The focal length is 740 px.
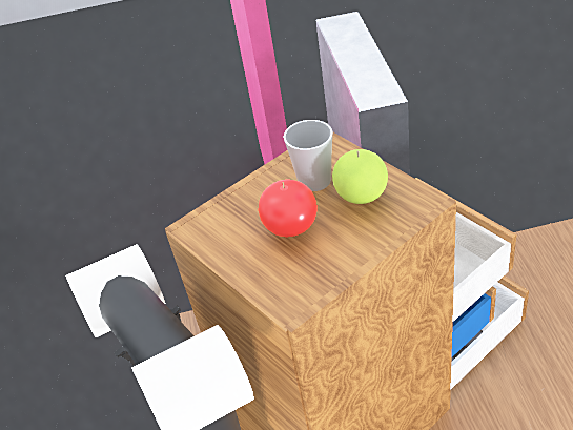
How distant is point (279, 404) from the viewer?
3.706 feet

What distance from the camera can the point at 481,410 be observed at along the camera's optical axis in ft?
4.647

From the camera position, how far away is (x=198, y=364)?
0.901 meters

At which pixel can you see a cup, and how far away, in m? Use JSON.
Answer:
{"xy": [310, 160], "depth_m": 1.065}

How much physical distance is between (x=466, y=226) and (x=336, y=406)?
46.4 cm

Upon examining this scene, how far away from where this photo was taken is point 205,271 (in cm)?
105.1

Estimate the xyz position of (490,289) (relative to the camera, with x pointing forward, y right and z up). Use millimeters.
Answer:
(1360, 379, -139)

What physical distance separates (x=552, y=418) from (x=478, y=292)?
0.992 feet

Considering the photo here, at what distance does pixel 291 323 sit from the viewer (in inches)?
36.95

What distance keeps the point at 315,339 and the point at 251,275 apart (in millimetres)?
122

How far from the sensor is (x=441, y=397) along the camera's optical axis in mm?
1371

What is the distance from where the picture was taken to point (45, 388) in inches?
94.95

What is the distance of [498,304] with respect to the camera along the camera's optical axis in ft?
5.102

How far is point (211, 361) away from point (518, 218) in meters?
2.003

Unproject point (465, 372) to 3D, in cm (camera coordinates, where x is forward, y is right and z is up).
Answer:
(145.6, 35.5, -31.5)
